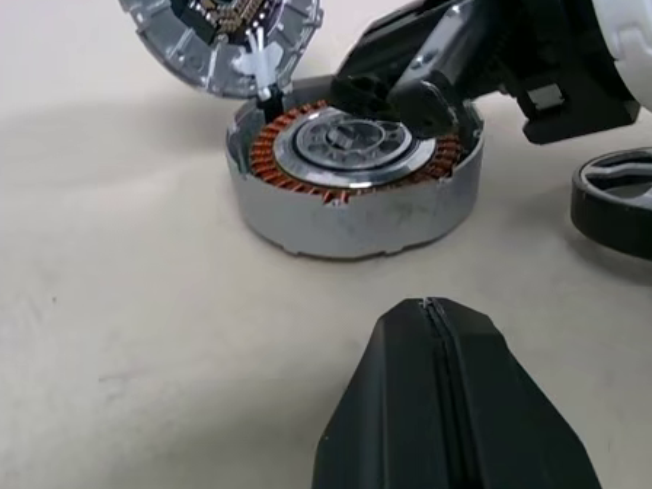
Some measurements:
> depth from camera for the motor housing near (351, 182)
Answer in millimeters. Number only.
192
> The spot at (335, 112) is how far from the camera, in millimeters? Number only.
230
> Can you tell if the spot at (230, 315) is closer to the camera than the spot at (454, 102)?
no
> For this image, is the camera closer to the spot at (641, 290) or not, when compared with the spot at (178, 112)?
yes
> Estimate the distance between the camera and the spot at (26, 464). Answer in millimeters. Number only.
149
